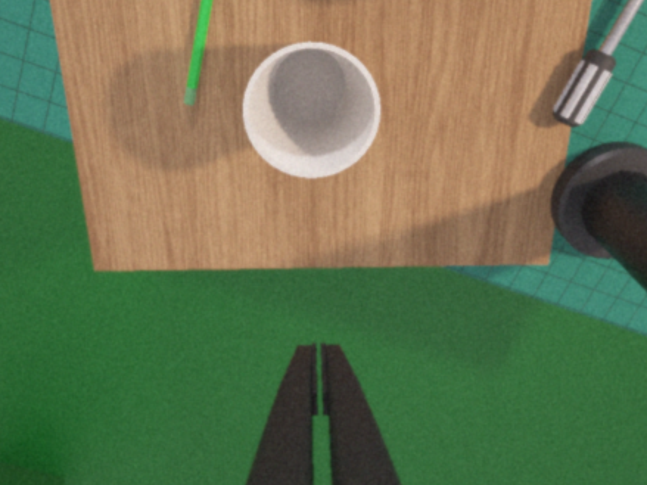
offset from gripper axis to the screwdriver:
right 196 mm; up 10 mm
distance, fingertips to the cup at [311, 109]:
338 mm
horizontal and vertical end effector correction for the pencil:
left 70 mm; up 38 mm
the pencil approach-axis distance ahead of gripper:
333 mm
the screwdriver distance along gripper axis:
322 mm
